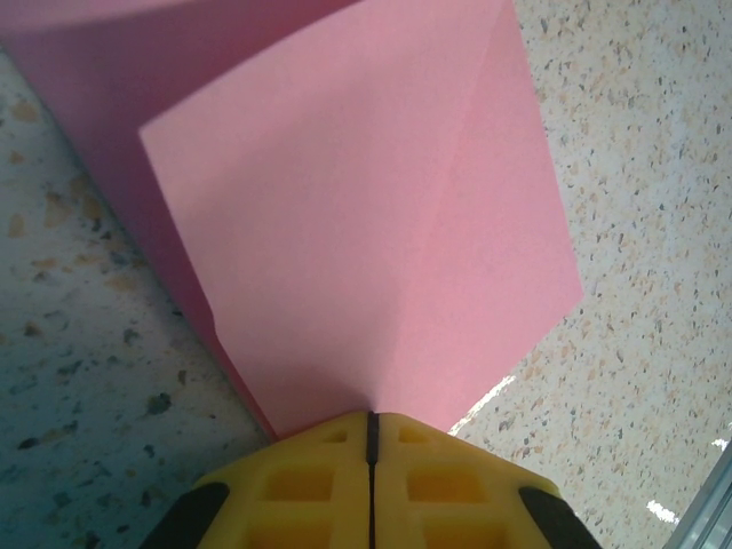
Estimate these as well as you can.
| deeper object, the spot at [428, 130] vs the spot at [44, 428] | the spot at [428, 130] |
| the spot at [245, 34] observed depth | 6.9 centimeters |
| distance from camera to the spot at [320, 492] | 7.1 centimeters |
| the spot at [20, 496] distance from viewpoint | 6.3 centimeters |
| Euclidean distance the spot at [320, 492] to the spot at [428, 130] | 7.1 centimeters |
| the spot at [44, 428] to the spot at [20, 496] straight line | 1.0 centimeters |
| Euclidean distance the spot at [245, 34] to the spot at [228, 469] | 6.7 centimeters |
